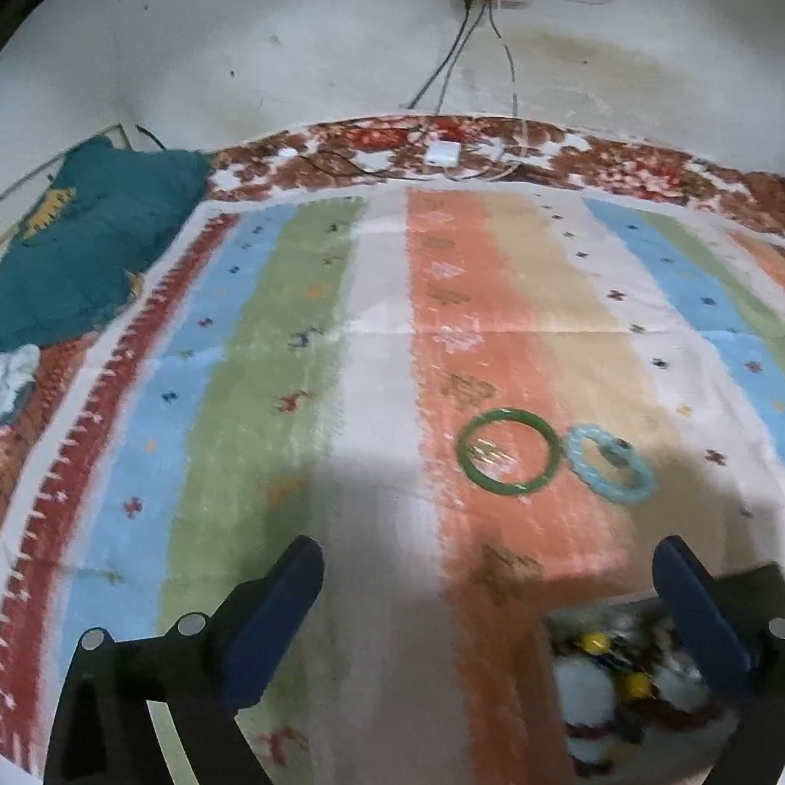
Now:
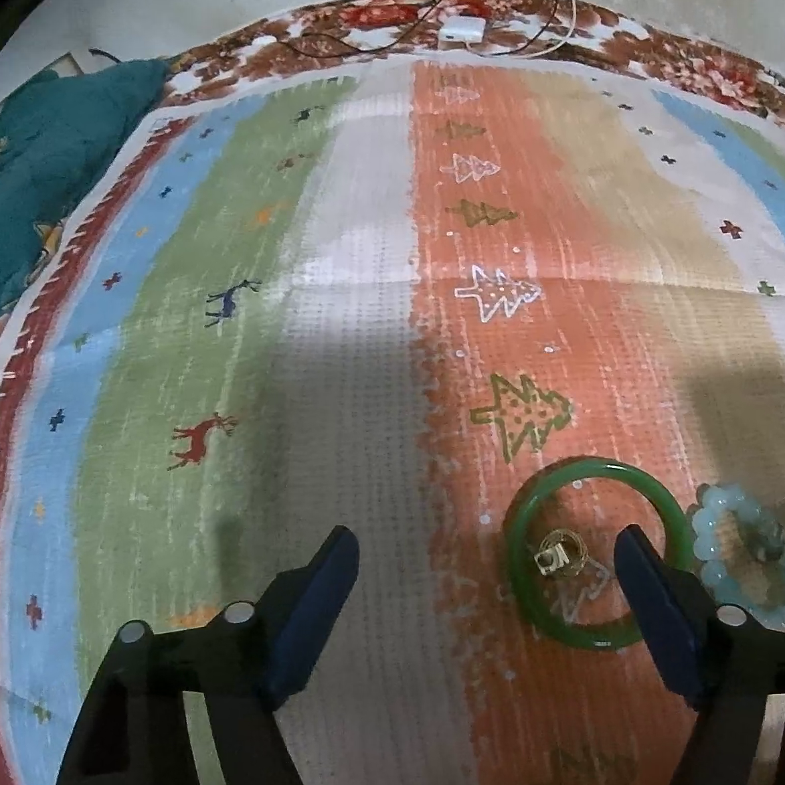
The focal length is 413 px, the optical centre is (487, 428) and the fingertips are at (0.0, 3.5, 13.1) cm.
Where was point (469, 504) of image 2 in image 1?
[439, 429]
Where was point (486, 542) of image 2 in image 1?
[448, 445]
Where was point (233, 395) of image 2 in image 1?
[311, 383]
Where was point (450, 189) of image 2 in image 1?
[432, 284]
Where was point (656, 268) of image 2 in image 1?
[555, 323]
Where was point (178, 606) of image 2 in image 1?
[270, 481]
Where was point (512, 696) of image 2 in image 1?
[461, 514]
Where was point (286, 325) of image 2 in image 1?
[342, 352]
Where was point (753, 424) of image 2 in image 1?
[612, 399]
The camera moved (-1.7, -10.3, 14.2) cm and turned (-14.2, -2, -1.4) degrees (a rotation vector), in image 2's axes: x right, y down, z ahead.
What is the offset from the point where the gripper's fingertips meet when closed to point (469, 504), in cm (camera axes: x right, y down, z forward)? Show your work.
Same point in image 1: (439, 429)
Lens distortion: small
Without the rotation = (439, 429) rotated by (14.2, 2, 1.4) degrees = (454, 324)
Disparity in y = 324 − 504 = -180 px
Pixels from centre = 324 − 428 = -104 px
Depth = (focal length × move down − pixels from centre × move ahead) / disparity = (413 × (-10.3) − (-104) × 14.2) / (-180) = (-4253.9 − (-1476.8)) / (-180) = -2777.1 / (-180) = 15.4 cm
Right of the camera = (x − centre x) × depth / focal length = (469 − 487) × 15.4 / 413 = -0.7 cm
Down from the camera = (y − centre y) × depth / focal length = (504 − 428) × 15.4 / 413 = 2.8 cm
From the fingertips = (right, down, depth) − fingertips = (-0.7, 2.8, 15.4) − (0.0, 3.5, 13.1) = (-0.7, -0.7, 2.3) cm
If I closed now, would that point be between the fingertips? no
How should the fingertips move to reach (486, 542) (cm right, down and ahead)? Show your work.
Same point in image 1: (448, 445)
Lens distortion: small
Without the rotation = (448, 445) rotated by (14.2, 2, 1.4) degrees = (463, 341)
Disparity in y = 341 − 542 = -201 px
Pixels from centre = 341 − 428 = -87 px
Depth = (focal length × move down − pixels from centre × move ahead) / disparity = (413 × (-10.3) − (-87) × 14.2) / (-201) = (-4253.9 − (-1235.4)) / (-201) = -3018.5 / (-201) = 15.0 cm
Right of the camera ≈ 0.0 cm
Down from the camera ≈ 4.3 cm
From the fingertips = (right, down, depth) − fingertips = (0.0, 4.3, 15.0) − (0.0, 3.5, 13.1) = (0.0, 0.8, 1.9) cm
If I closed now, would that point be between the fingertips? no
